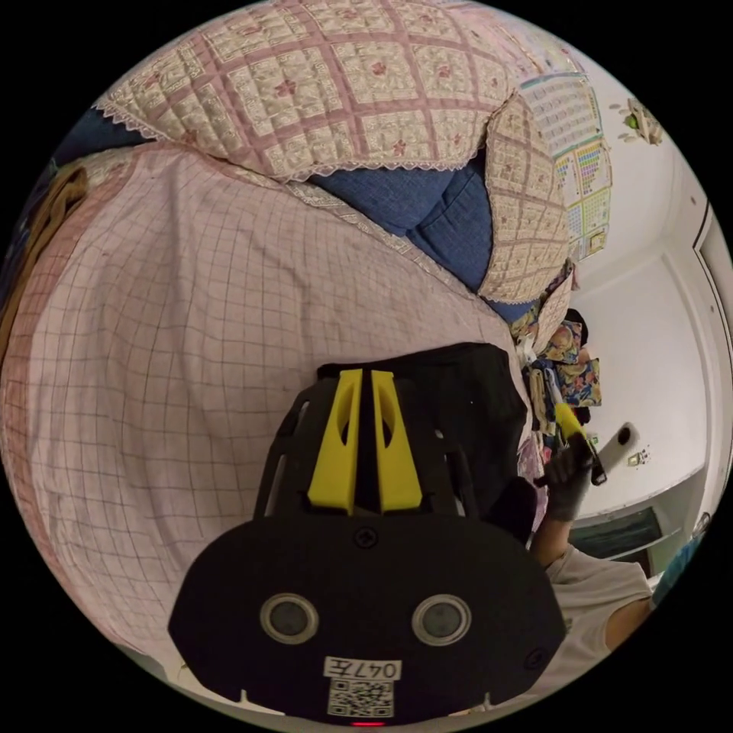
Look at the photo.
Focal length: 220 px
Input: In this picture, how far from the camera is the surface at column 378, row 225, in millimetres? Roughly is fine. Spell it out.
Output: four hundred eighty-seven millimetres
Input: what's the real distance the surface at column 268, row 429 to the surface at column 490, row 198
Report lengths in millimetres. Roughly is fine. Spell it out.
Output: eight hundred six millimetres
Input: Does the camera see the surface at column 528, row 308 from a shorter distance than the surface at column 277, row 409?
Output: nope
